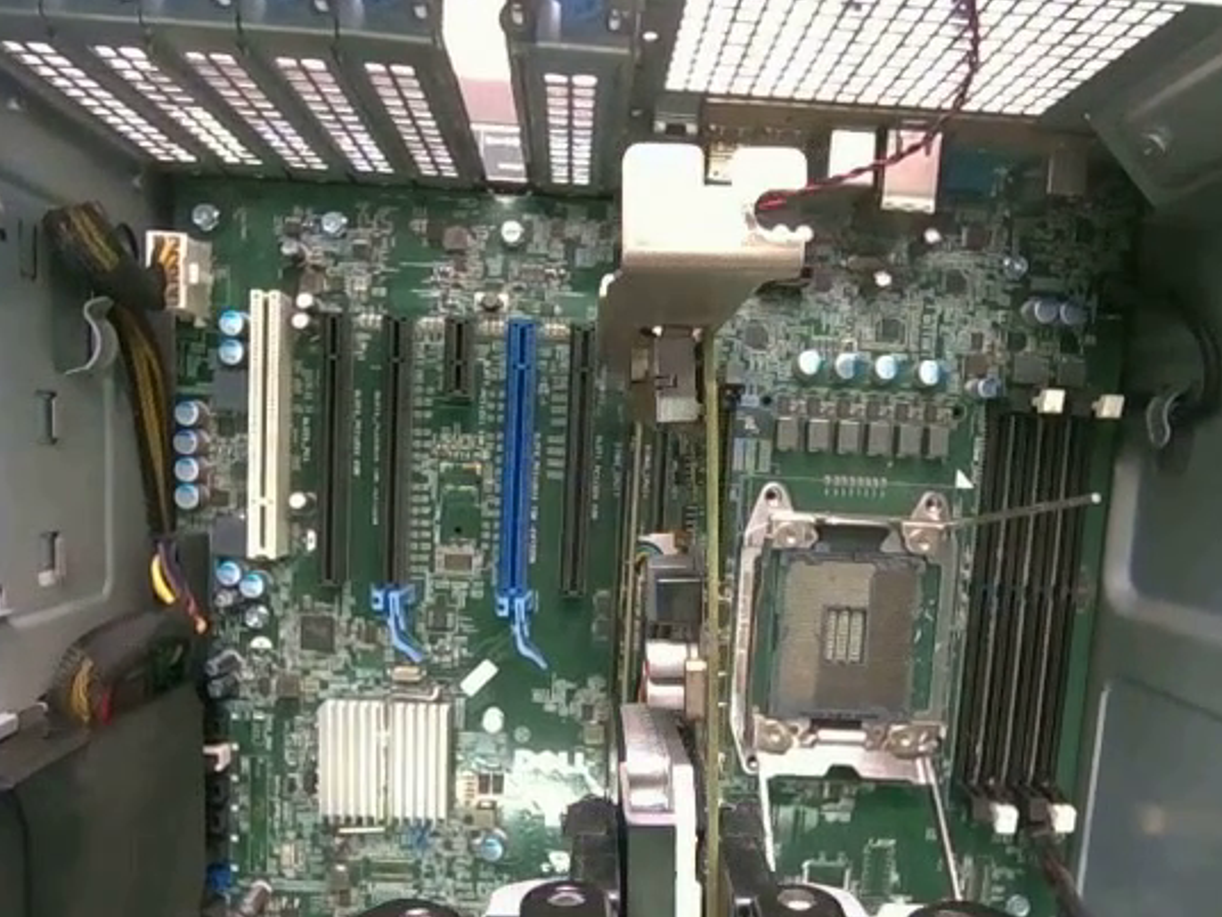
Looking at a transparency of this image from its reverse side, is the CPU socket to the right or left?
Left.

If the robot was trying to centre the flat green printed-circuit motherboard seen at (851, 829), did its aim overshoot to the right?
No.

